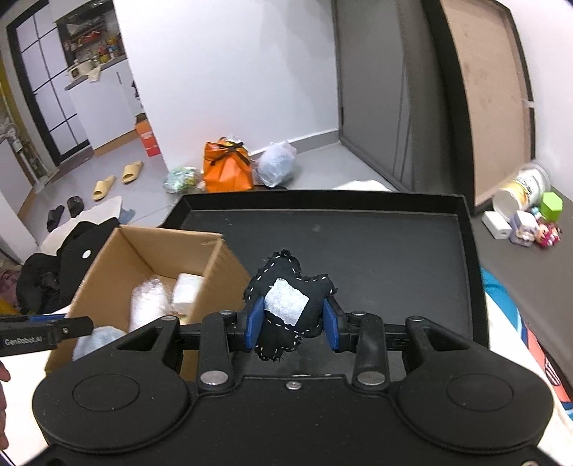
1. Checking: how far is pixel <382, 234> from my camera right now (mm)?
317mm
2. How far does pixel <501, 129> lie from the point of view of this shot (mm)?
391mm
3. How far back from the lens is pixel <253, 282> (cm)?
15.0cm
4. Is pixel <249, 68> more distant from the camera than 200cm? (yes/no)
no
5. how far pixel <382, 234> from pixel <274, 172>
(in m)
0.850m
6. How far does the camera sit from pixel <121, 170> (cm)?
157.4cm
